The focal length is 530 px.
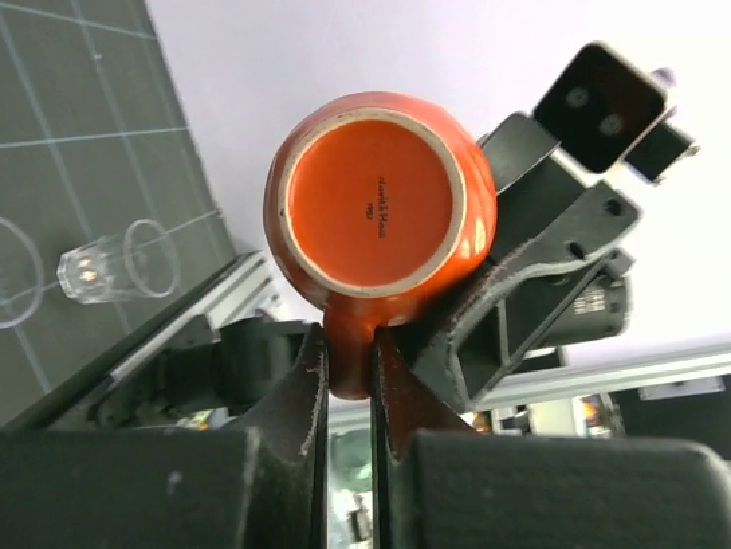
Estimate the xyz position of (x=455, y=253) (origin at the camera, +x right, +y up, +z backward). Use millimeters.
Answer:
(18, 4, -104)

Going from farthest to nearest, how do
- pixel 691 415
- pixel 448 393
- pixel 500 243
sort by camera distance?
pixel 691 415, pixel 500 243, pixel 448 393

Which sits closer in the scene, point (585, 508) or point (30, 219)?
point (585, 508)

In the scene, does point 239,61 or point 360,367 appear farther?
point 239,61

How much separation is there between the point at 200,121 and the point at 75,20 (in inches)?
7.94

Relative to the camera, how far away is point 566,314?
0.266 metres

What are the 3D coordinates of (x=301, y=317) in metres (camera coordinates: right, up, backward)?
(-0.100, -0.067, -0.820)

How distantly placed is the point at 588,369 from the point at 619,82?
2.074 feet

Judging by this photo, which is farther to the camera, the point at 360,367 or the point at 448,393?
the point at 448,393

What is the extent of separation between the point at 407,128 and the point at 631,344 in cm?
76.3

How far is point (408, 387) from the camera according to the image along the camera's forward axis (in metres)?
0.102

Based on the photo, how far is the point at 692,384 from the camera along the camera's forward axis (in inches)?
33.25

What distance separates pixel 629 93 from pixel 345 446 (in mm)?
761

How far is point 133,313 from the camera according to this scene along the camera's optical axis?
1.607 ft

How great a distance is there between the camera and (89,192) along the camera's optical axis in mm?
465

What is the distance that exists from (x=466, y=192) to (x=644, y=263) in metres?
0.700

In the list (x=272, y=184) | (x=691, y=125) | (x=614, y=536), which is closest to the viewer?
(x=614, y=536)

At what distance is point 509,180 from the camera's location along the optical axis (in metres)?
0.189

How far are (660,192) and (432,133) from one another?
676 millimetres

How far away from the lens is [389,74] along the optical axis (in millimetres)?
658

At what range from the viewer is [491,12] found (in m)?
0.618

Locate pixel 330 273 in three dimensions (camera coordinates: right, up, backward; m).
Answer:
(-0.007, 0.000, -0.105)

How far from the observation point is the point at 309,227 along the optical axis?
4.14 inches
